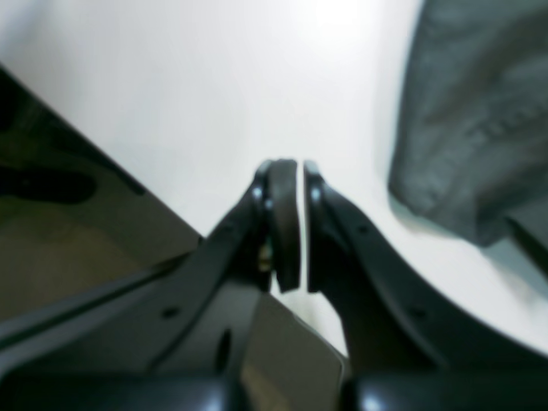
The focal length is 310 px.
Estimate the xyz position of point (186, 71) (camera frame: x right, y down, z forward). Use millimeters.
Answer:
(-48, -74, 176)

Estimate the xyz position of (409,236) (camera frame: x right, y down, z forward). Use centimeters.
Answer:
(7.2, 1.6, 16.0)

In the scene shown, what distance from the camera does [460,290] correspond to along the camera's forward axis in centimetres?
15.6

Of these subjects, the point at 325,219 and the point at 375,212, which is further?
the point at 375,212

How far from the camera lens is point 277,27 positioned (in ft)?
0.54

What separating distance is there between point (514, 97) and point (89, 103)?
231mm

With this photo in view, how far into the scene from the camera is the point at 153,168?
0.19m

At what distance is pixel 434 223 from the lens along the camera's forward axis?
157 mm

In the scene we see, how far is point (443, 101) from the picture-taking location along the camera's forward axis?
149 mm

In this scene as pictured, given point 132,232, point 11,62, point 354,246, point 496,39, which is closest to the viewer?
point 354,246

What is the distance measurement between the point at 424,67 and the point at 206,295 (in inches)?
5.96

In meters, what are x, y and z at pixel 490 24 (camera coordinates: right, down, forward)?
(0.105, -0.088, 0.143)

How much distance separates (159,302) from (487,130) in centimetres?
16.4

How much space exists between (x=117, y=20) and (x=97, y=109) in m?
0.05

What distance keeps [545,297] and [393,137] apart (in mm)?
113

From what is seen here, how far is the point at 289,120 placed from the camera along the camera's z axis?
0.551 ft

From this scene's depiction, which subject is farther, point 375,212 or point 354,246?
point 375,212

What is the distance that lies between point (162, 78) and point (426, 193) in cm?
15.5

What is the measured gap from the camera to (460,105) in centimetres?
15.0

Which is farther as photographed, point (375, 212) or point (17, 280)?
point (17, 280)

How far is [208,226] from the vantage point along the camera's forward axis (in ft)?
0.60

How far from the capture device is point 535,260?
149 millimetres

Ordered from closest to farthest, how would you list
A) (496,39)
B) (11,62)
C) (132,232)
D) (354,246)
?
(354,246)
(496,39)
(11,62)
(132,232)
